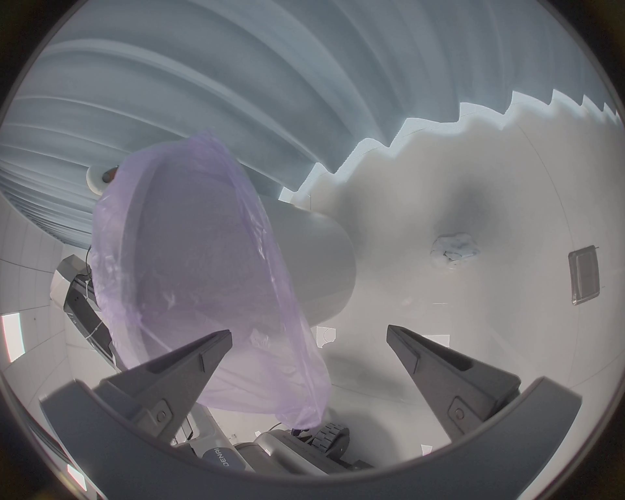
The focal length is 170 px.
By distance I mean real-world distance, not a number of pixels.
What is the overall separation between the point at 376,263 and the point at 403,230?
0.121m

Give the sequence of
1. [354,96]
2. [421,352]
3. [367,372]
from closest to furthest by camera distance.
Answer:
[421,352] < [354,96] < [367,372]

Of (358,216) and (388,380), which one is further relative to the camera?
(358,216)

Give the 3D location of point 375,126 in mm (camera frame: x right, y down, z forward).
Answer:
(181, -353, 396)

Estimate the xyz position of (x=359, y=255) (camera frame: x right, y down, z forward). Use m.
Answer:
(0.147, 0.016, 0.504)

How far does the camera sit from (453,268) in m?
0.322

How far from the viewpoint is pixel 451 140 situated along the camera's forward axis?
1.140 ft

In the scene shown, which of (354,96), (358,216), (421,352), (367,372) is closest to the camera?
(421,352)

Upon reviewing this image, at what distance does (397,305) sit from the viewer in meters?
0.395

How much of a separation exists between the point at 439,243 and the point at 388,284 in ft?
0.548

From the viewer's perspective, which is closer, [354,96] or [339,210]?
[354,96]

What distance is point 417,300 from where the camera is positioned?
364mm

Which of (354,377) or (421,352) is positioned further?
(354,377)

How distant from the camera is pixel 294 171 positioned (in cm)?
64.5

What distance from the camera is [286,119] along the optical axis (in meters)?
0.385

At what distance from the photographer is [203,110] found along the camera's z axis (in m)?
0.344

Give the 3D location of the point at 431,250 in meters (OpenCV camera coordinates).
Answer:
(0.294, 0.000, 0.359)

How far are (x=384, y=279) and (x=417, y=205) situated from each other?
0.226 m

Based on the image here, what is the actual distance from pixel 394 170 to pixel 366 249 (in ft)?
0.884

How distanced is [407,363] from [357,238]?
46.9 cm

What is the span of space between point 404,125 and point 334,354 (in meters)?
0.784

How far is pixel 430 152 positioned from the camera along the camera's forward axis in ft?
1.283

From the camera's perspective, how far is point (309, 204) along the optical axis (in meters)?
0.701
